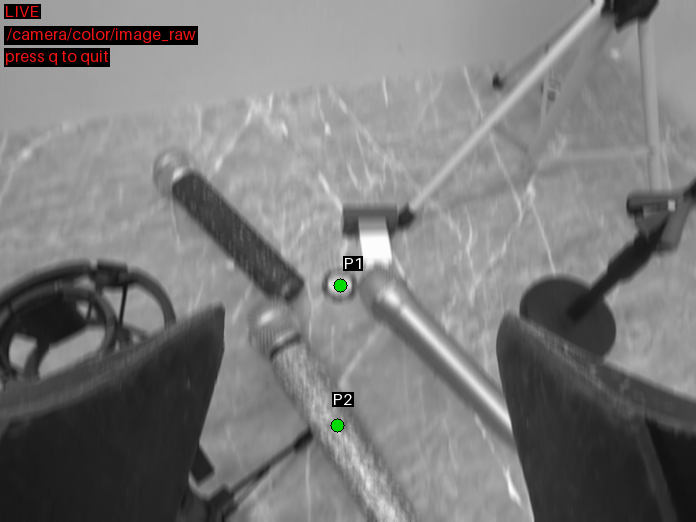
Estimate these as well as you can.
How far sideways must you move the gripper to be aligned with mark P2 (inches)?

left by 1.2 inches

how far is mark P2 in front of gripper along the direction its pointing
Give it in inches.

2.6 inches

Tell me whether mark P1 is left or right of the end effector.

left

